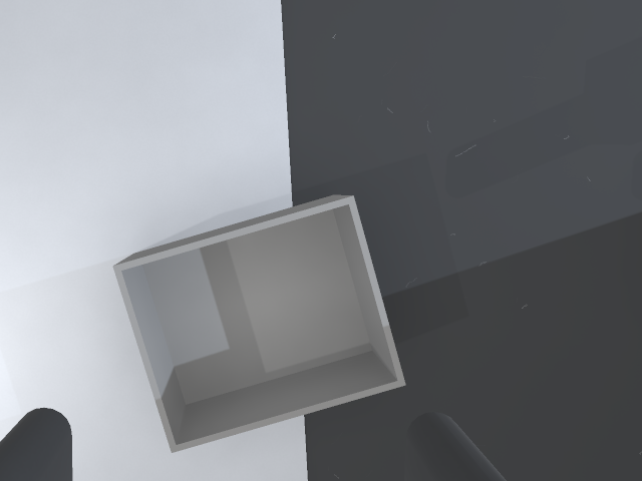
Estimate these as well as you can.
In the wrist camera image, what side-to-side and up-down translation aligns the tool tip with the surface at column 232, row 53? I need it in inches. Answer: Left by 0.2 inches / up by 4.4 inches
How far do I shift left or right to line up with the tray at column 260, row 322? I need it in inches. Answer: Right by 0.3 inches
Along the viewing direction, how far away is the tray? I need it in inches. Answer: Around 10.7 inches
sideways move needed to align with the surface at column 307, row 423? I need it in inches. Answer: Right by 1.2 inches
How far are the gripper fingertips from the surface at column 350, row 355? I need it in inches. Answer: Around 6.4 inches
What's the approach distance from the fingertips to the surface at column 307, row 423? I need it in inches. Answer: Around 6.1 inches
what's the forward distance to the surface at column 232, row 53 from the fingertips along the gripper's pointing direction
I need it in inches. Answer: Around 6.2 inches
